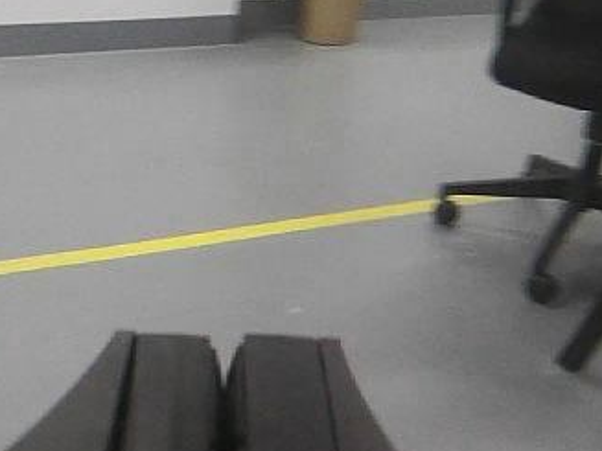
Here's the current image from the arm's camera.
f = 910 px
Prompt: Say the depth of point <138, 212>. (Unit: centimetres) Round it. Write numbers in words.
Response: two hundred nineteen centimetres

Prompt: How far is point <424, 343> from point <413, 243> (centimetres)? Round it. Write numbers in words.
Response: forty-three centimetres

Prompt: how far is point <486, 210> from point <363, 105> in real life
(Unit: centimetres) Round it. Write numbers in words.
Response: eighty-five centimetres

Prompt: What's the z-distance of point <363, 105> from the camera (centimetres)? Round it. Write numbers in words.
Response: three hundred ten centimetres

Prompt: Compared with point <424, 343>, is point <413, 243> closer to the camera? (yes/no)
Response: no

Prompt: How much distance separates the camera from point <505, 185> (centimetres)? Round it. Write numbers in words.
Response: two hundred twenty-four centimetres

